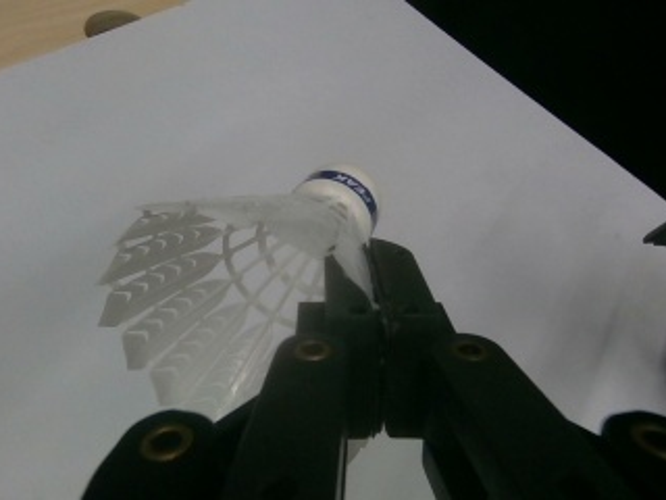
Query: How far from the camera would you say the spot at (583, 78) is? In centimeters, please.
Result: 45.7 centimeters
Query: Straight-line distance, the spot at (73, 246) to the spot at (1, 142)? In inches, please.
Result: 3.3 inches
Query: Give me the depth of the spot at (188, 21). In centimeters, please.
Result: 35.4 centimeters
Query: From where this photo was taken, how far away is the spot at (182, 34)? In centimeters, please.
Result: 34.6 centimeters
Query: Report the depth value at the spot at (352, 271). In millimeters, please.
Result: 98 millimeters
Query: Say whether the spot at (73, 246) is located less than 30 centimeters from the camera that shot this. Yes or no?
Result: Yes
